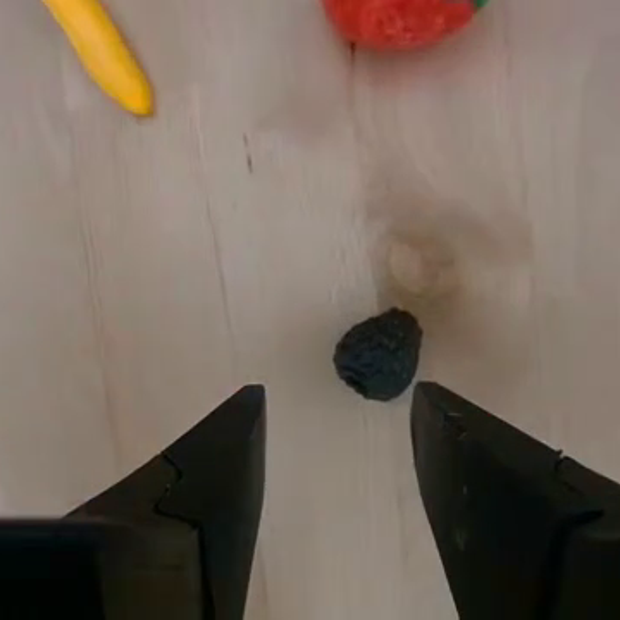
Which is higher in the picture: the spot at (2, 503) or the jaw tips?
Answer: The jaw tips are higher in the picture.
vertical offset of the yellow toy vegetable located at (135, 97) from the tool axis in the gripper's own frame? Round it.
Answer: Target offset 6 cm up.
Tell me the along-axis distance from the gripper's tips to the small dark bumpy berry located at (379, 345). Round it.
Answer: Around 4 cm forward.
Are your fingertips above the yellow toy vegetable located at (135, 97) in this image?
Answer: No.
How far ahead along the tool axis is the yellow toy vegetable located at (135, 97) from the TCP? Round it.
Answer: 9 cm along the approach axis.
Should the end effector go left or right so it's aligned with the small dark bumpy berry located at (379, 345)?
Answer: That's right.
